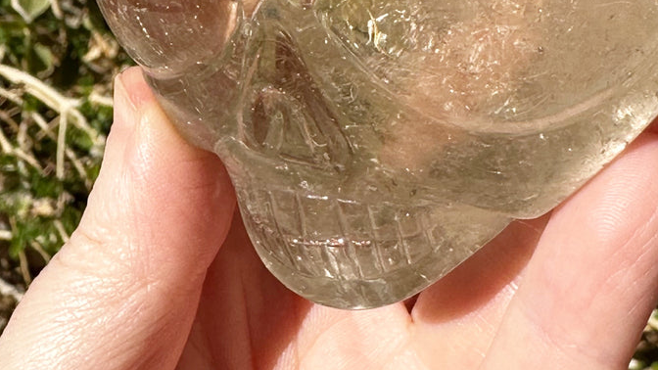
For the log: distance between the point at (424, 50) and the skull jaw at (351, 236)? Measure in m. 0.032
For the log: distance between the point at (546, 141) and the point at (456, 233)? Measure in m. 0.022
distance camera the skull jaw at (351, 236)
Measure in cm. 18.5
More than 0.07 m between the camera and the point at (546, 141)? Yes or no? yes
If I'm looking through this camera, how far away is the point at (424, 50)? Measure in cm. 16.6
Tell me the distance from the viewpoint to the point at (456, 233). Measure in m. 0.188
